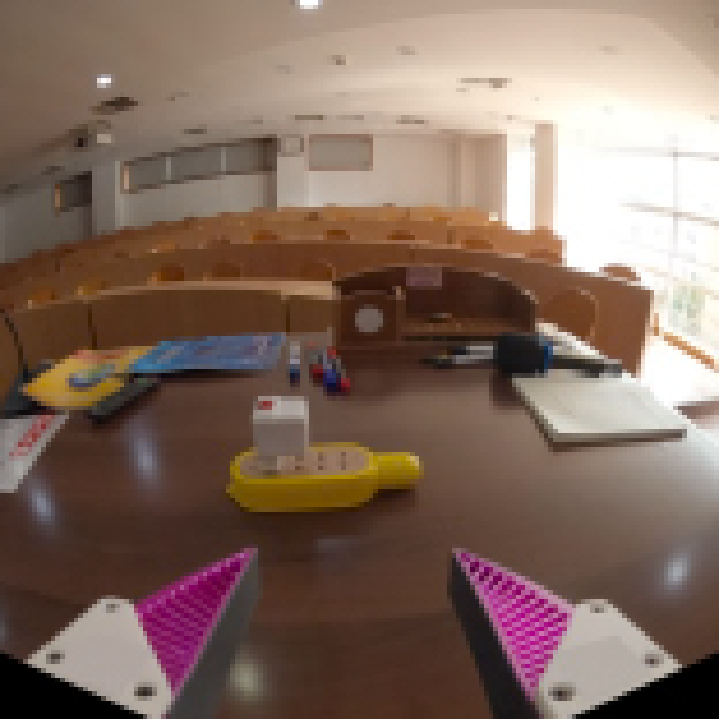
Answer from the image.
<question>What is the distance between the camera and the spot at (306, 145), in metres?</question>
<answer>6.41</answer>
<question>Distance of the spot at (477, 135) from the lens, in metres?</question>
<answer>6.26</answer>
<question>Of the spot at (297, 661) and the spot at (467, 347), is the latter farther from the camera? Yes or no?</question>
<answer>Yes</answer>
